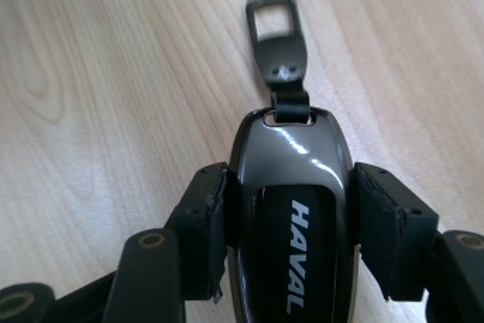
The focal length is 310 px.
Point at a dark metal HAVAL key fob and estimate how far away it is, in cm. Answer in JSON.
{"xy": [292, 257], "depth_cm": 8.0}
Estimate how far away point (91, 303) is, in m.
0.060
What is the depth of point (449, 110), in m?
0.127
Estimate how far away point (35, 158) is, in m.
0.132
